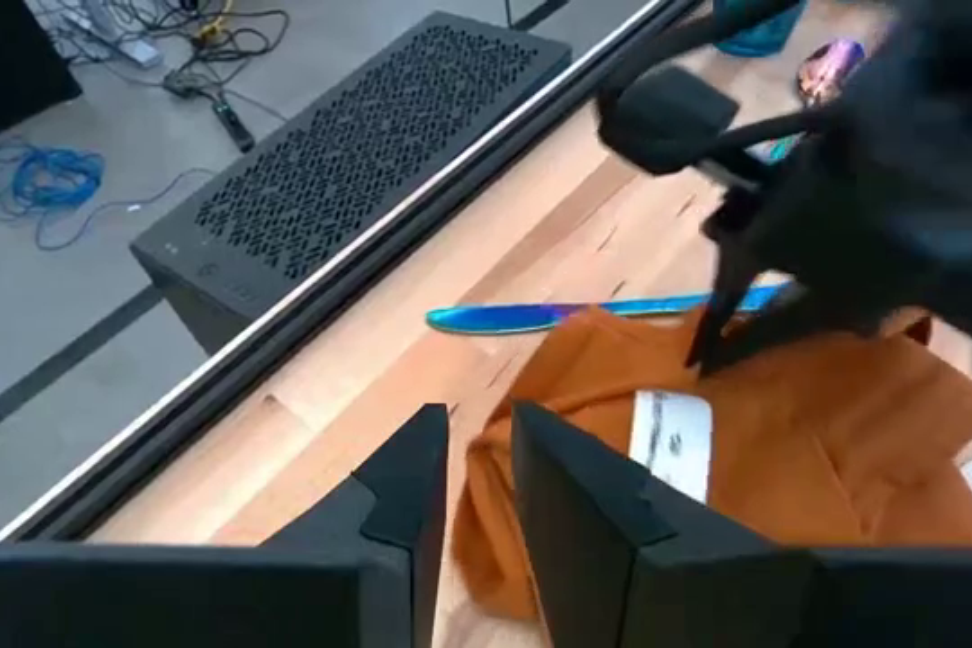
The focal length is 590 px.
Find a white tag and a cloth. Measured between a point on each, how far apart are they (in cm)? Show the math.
White tag: at (670, 441), depth ≈ 26.1 cm
Cloth: at (846, 414), depth ≈ 26.5 cm
Gap across the image ≈ 8.4 cm
Depth gap = 26.5 - 26.1 = 0.4 cm
Total distance = √(gap across the image² + depth gap²) = √(8.4² + 0.4²) = 8.4 cm
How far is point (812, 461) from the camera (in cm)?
26.2
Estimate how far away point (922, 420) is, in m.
0.257
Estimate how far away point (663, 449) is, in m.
0.259
